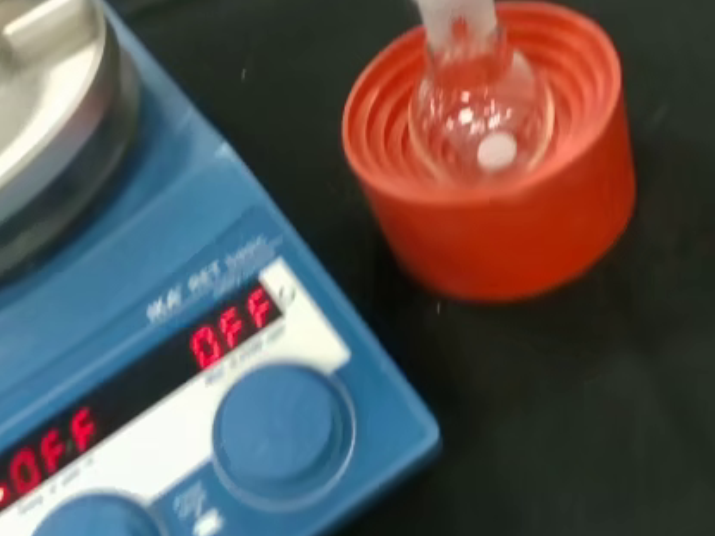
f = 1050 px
**Can you measure pixel (214, 183) to the red ribbed stand @ (498, 183)?**
91 millimeters

**Along the viewing direction, how far away is pixel (460, 88)?**
336 millimeters

**Based on this photo, what's the distance between pixel (326, 455) and pixel (478, 178)?**
107 millimeters

**I'd like the distance from the camera to the red ribbed stand @ (498, 183).**
330 millimeters

